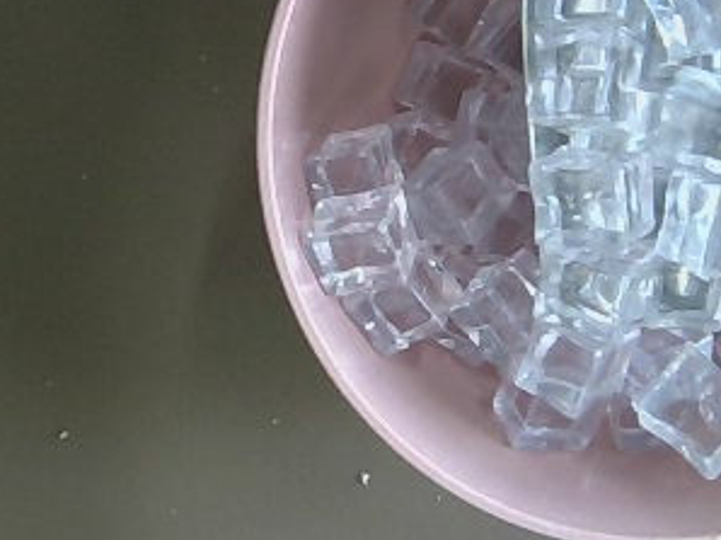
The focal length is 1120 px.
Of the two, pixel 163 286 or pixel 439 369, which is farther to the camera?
pixel 163 286

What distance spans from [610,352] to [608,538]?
0.045 m

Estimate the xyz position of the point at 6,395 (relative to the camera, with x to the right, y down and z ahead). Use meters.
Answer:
(-0.113, 0.040, 0.354)

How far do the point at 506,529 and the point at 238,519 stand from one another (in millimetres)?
89

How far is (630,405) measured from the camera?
293 millimetres

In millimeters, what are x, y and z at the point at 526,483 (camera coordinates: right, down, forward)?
(43, 55, 296)

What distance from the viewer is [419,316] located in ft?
0.999

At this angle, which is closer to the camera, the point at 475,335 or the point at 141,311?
the point at 475,335

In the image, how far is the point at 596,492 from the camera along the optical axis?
30.0 centimetres

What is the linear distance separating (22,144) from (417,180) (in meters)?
0.128

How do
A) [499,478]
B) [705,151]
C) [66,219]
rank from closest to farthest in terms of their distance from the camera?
[705,151], [499,478], [66,219]

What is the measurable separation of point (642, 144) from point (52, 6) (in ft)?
0.604

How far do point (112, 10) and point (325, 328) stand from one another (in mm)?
135

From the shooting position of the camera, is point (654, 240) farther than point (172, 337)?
No

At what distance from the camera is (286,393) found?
1.194ft

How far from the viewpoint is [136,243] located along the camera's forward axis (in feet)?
1.156

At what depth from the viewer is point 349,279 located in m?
0.297

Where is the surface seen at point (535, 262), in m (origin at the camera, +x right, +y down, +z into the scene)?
(0.047, -0.002, 0.303)

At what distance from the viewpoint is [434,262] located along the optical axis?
0.304 metres

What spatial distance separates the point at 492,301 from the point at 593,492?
0.184 feet

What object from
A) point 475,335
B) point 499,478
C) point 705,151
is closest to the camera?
point 705,151

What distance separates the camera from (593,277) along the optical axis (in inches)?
11.14

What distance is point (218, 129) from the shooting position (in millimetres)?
351
